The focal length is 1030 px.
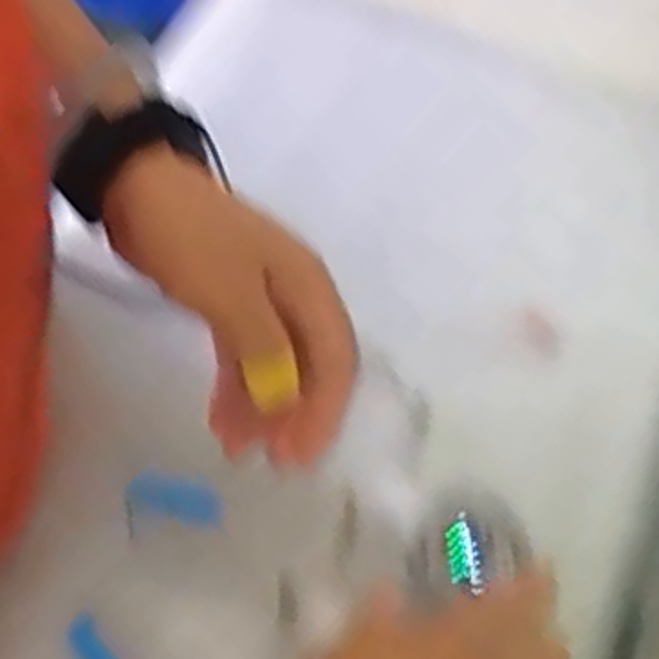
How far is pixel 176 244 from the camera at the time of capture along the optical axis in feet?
1.308

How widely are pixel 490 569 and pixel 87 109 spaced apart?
27.5cm

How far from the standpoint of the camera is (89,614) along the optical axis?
52.8 centimetres

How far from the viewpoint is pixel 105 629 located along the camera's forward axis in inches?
20.67

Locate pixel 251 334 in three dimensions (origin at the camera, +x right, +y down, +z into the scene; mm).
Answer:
(-31, 2, 401)

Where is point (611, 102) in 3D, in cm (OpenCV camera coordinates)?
(18.2, -14.8, 68.4)

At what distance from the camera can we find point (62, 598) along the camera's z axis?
532 mm

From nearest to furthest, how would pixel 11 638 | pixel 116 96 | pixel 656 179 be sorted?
1. pixel 116 96
2. pixel 11 638
3. pixel 656 179

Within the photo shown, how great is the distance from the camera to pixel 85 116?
1.295ft

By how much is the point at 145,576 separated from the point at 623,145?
391 millimetres

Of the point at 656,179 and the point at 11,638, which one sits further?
the point at 656,179

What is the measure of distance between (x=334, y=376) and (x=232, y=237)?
0.225 feet

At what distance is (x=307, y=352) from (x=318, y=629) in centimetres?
17.7

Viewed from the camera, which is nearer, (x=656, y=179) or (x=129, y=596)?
(x=129, y=596)

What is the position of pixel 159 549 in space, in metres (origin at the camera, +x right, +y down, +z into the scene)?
(-0.088, 0.114, 0.536)

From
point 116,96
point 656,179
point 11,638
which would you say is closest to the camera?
point 116,96

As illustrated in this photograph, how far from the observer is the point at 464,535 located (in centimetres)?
49.5

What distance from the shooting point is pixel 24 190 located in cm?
31.4

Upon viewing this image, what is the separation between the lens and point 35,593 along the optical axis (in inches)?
21.06

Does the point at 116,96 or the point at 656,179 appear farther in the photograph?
the point at 656,179

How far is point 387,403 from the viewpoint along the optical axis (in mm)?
547

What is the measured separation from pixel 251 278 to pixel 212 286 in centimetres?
1.6

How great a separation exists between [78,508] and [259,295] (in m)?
0.215
